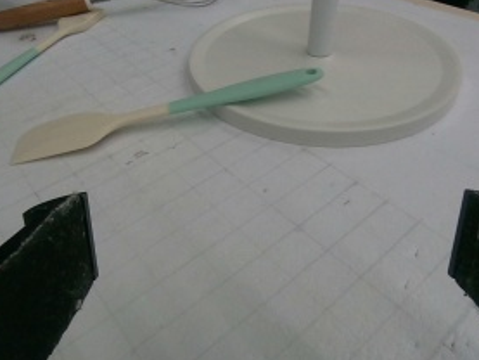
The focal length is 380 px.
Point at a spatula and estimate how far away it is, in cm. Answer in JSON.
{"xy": [68, 134], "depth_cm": 24.7}
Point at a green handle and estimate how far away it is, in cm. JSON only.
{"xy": [260, 87], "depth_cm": 24.3}
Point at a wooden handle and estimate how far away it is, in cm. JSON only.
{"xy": [42, 12], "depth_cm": 38.0}
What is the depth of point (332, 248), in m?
0.180
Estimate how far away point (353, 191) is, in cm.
20.5
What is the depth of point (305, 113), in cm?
23.9
